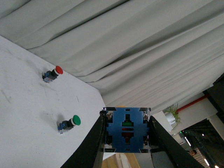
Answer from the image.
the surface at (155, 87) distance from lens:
127.3 centimeters
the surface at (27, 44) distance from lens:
51.7 centimeters
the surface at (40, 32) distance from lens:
47.8 centimeters
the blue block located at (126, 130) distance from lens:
9.0 centimeters
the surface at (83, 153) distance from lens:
6.3 centimeters
